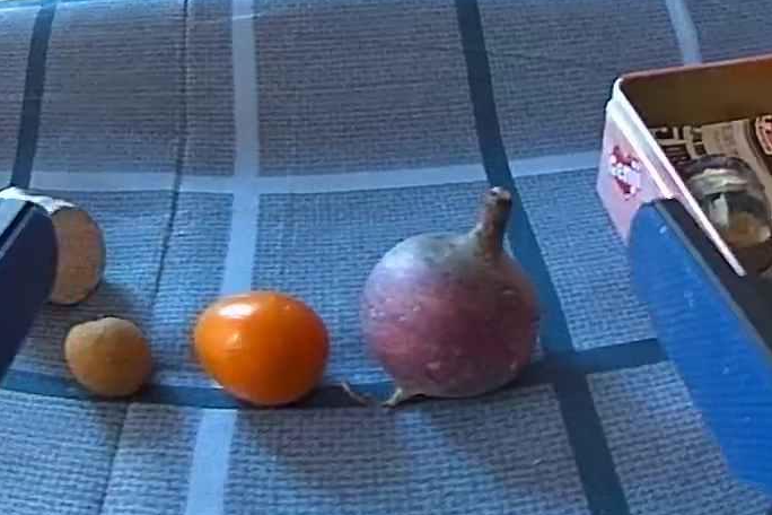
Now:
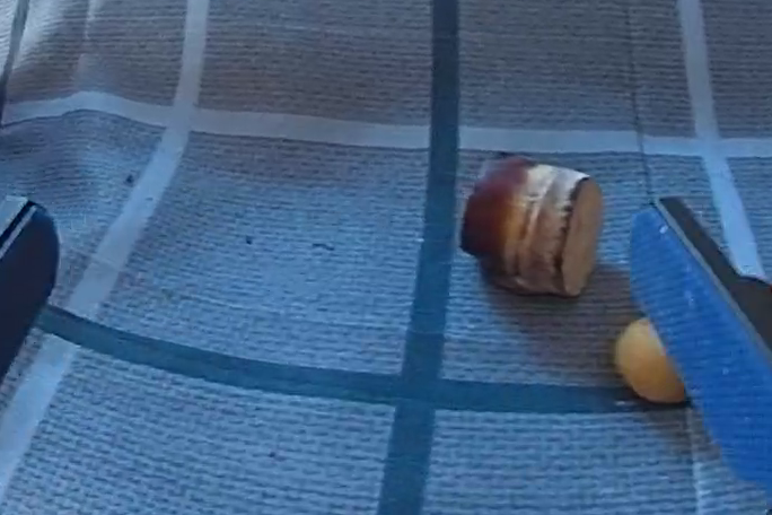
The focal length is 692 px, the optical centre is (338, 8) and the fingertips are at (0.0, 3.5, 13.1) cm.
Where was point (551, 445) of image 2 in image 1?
[12, 415]
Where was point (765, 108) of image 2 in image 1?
[314, 148]
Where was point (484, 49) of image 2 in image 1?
[61, 106]
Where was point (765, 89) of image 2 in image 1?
[316, 130]
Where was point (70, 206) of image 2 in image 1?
out of view
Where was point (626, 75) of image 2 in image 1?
[178, 123]
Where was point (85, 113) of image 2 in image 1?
out of view
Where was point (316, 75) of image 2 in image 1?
out of view
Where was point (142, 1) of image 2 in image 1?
out of view
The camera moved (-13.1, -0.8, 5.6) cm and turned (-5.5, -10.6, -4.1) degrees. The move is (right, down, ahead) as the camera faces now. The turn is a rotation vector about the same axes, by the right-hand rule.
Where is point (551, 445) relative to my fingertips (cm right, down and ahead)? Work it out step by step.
Same point in image 1: (12, 415)
Lens distortion: too large to triangulate
Depth by eye ≈ 14.5 cm
Right of the camera ≈ 5.4 cm
Down from the camera ≈ 11.2 cm
From the fingertips = (right, down, depth) − fingertips = (5.4, 11.2, 14.5) − (0.0, 3.5, 13.1) = (5.4, 7.7, 1.4) cm
Between the fingers? no
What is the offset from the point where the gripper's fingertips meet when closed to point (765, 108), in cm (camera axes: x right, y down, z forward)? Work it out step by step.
Same point in image 1: (314, 148)
Lens distortion: too large to triangulate
Depth by eye ≈ 23.8 cm
Right of the camera ≈ 17.2 cm
Down from the camera ≈ 4.0 cm
From the fingertips = (right, down, depth) − fingertips = (17.2, 4.0, 23.8) − (0.0, 3.5, 13.1) = (17.2, 0.5, 10.7) cm
Between the fingers? no
